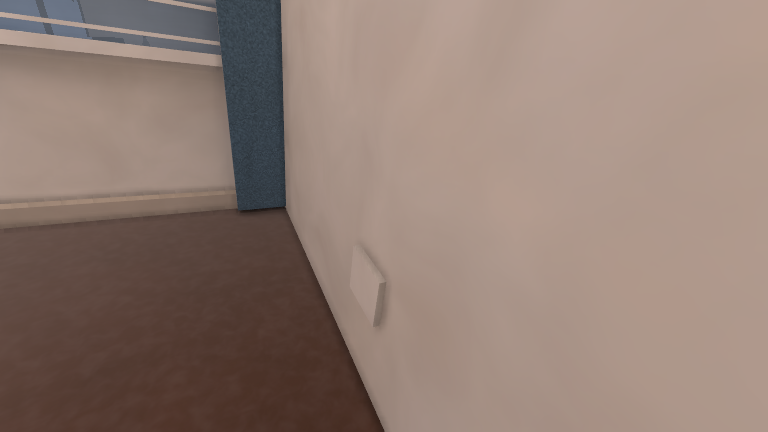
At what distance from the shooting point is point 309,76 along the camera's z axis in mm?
1144

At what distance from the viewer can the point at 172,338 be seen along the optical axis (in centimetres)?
102.7

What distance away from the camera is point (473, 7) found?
0.41 meters

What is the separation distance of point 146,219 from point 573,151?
2002mm

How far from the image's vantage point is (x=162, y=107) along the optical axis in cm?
153.5

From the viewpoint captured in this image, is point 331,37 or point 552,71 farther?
point 331,37

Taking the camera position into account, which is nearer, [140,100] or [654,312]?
[654,312]

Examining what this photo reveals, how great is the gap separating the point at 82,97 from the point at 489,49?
1.86 meters

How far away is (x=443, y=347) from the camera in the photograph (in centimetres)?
55.4

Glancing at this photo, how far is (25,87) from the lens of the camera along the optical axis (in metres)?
1.29

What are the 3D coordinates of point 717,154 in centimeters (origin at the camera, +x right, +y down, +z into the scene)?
(24.5, -4.5, 22.1)

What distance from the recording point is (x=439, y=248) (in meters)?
0.53

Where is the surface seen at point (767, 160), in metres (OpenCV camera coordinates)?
(0.256, -0.037, 0.201)

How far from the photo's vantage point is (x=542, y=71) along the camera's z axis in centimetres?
33.1

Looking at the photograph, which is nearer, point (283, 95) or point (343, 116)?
point (343, 116)

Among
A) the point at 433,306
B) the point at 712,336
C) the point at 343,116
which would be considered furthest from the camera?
the point at 343,116

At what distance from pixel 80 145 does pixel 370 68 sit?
1.64 metres

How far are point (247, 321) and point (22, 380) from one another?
586mm

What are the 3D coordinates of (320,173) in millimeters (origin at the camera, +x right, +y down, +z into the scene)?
(-244, -163, 1152)

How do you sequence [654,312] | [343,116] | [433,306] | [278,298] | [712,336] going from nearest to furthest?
[712,336] → [654,312] → [433,306] → [343,116] → [278,298]

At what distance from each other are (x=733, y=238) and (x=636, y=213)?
6.1 cm

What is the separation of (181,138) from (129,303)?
91.4 cm

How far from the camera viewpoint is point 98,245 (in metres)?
1.40
